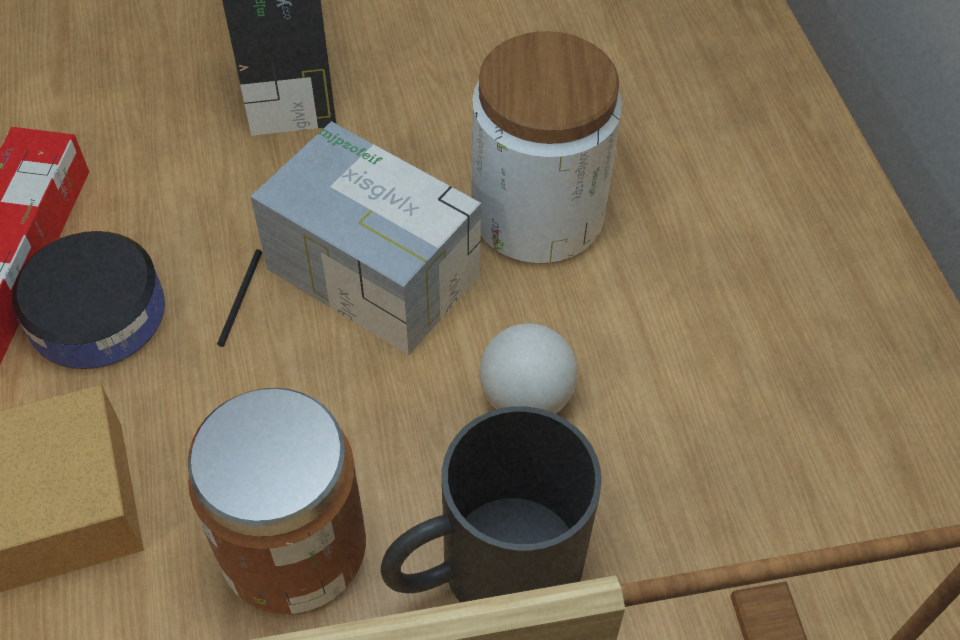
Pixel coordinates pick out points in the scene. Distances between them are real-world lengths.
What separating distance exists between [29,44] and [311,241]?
13.38 inches

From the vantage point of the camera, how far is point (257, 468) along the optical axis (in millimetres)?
537

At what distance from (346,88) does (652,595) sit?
57.0 cm

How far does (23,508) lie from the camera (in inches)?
23.35

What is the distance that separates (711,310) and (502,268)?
13.6 cm

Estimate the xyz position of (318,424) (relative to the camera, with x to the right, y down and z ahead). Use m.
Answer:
(-0.077, 0.050, 0.550)

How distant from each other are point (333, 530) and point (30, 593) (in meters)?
0.187

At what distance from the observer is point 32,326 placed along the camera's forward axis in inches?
26.50

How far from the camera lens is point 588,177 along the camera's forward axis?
0.684m

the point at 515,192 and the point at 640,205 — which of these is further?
the point at 640,205

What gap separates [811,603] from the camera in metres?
0.618

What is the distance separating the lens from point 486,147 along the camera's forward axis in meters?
0.678

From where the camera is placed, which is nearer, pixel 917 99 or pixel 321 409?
pixel 321 409

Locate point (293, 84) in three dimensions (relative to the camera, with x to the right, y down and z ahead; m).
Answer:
(-0.126, -0.159, 0.774)

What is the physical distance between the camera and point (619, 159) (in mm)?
800

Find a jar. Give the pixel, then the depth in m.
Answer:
(278, 499), 0.528 m

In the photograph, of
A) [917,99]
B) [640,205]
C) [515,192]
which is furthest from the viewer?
[917,99]

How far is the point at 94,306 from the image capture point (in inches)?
26.78
